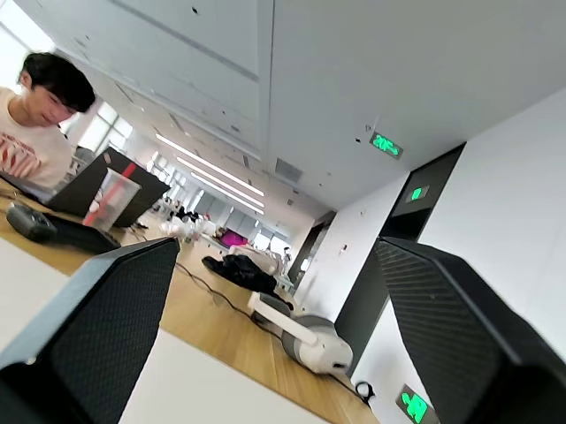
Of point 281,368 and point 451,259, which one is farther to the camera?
point 281,368

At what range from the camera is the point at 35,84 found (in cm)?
78.2

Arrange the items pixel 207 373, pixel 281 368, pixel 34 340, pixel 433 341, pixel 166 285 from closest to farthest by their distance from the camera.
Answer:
pixel 34 340 → pixel 433 341 → pixel 166 285 → pixel 207 373 → pixel 281 368

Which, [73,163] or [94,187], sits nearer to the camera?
[94,187]

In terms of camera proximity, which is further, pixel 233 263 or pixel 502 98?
pixel 502 98

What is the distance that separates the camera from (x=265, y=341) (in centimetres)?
61.3

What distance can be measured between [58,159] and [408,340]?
1225 mm

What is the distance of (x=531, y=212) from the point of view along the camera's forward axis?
1260 millimetres

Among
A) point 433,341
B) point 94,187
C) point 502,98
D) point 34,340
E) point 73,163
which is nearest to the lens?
point 34,340

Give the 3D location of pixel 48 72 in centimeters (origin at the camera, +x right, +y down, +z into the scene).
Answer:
(-68.2, -45.8, 77.7)

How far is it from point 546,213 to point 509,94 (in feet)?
3.342

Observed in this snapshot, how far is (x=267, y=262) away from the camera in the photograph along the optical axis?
166.6 cm

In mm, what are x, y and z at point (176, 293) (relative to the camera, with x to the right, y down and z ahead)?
(-236, 149, 610)

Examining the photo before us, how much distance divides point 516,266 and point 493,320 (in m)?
1.505

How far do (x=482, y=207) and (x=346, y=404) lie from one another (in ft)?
5.221

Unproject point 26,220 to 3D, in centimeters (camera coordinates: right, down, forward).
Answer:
(-43.6, -1.4, 45.8)

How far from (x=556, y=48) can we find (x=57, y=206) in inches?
91.88

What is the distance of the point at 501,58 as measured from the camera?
1555mm

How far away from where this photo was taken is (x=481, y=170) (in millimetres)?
1793

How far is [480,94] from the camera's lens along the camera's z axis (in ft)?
5.955

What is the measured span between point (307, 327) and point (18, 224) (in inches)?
22.31

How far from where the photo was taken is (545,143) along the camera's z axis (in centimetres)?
139.9

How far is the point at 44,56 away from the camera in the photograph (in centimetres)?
77.6
